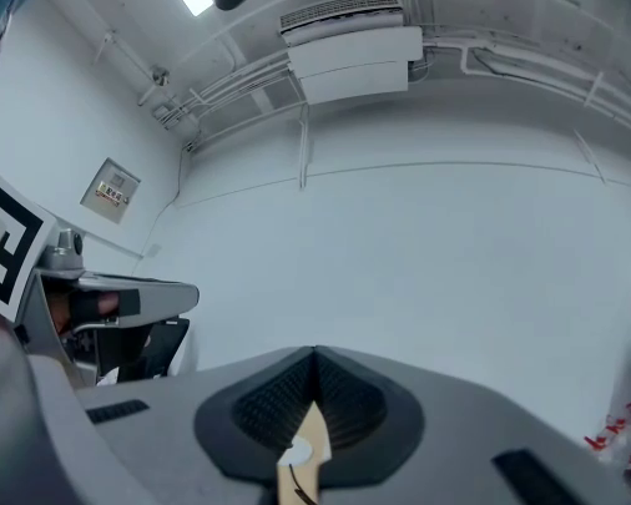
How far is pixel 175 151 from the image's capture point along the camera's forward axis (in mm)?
1807

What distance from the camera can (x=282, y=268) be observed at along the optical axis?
106.1 cm

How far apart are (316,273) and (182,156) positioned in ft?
7.526

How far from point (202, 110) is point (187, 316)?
204.1cm

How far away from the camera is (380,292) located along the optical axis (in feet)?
2.763

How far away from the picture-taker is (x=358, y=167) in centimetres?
117.3

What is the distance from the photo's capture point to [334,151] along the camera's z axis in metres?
1.350

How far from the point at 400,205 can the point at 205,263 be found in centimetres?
138.3

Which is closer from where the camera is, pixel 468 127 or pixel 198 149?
pixel 468 127

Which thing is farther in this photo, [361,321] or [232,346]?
[232,346]

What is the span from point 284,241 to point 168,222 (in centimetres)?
155.6

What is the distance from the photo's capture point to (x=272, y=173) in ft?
4.679

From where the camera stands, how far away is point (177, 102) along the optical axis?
1.408 meters

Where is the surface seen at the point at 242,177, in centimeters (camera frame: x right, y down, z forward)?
(-64.5, -66.5, 154.9)

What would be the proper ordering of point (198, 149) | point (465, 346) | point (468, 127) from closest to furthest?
point (465, 346), point (468, 127), point (198, 149)

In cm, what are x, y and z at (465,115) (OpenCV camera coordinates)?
(121.5, -112.0, 108.8)

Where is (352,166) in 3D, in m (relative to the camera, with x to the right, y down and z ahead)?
(0.247, -0.580, 1.194)

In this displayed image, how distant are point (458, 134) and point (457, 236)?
2.879 feet

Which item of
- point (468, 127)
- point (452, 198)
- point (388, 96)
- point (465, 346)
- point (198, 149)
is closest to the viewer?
point (465, 346)

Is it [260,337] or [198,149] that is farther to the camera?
[198,149]

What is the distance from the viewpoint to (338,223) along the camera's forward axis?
1.056 m

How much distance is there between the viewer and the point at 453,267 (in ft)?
2.521

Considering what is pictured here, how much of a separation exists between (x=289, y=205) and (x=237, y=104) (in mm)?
1556
